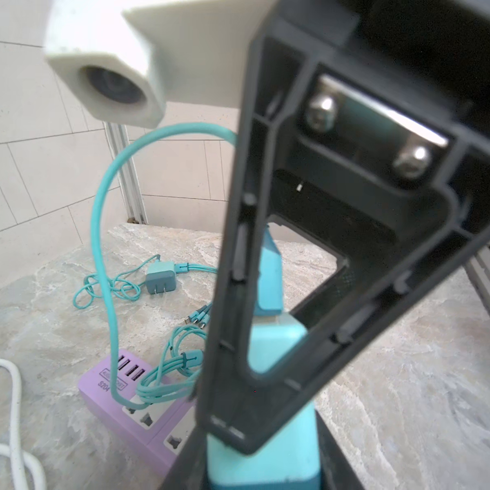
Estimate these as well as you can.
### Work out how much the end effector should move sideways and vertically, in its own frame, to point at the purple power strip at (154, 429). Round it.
8 cm left; 12 cm down

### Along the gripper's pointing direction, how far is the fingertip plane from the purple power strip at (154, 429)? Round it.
8 cm

